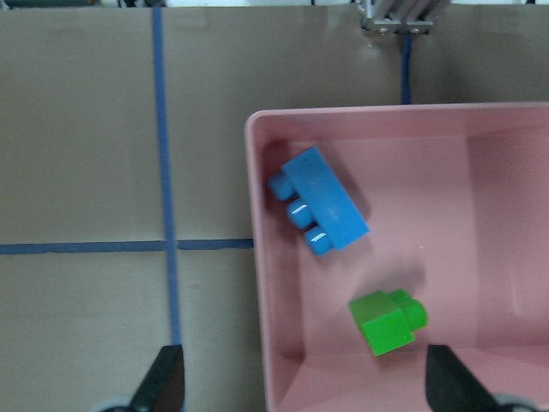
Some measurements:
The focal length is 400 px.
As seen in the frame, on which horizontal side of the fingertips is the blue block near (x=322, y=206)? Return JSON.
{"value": "right"}
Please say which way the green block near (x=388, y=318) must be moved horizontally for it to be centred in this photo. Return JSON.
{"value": "left"}
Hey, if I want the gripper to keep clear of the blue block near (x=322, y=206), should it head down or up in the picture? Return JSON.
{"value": "down"}
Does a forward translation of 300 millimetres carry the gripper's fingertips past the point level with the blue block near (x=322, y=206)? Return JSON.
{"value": true}
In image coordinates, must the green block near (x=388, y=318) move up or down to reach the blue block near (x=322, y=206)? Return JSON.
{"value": "up"}
